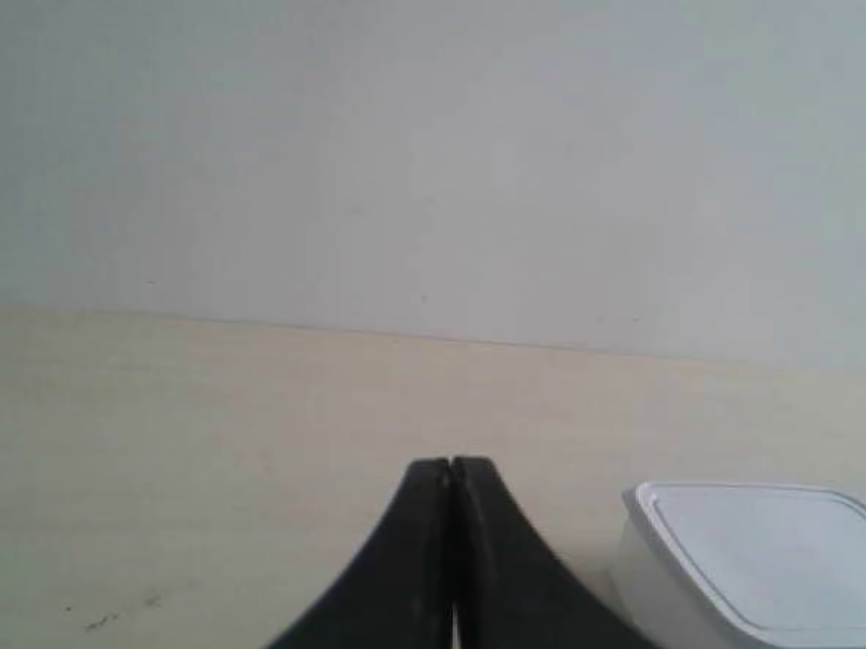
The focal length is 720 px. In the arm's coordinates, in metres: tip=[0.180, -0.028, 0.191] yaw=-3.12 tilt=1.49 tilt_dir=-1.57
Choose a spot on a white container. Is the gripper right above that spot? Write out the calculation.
White container: at (775, 579)
Where the gripper would land: below the picture
Offset right in the picture: about 0.221 m
Offset up in the picture: about 0.198 m
Picture right, in the arm's axes = (cos(yaw), sin(yaw)) = (cos(-3.12), sin(-3.12)) = (-1.000, -0.022)
Picture up, in the arm's axes = (-sin(yaw), cos(yaw)) = (0.022, -1.000)
Move = offset right * picture right + offset up * picture up = 0.221 * (-1.000, -0.022) + 0.198 * (0.022, -1.000) = (-0.217, -0.203) m
Target = tip + move = (0.180, -0.028) + (-0.217, -0.203) = (-0.037, -0.231) m
Distance to move = sqrt((-0.217)^2 + (-0.203)^2) = 0.297 m
Lined up (within 0.02 m)? 0.297 >= 0.02, so no
